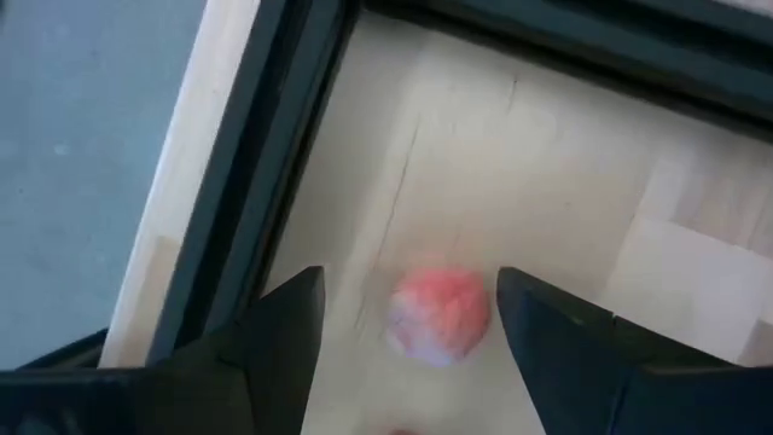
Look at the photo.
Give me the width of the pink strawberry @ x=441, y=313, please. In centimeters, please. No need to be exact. 3 cm.
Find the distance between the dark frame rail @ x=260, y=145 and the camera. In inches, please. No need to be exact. 4 in.
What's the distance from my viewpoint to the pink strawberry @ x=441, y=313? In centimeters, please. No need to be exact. 11 cm.
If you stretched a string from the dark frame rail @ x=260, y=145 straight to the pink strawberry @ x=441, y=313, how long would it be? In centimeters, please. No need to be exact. 7 cm.
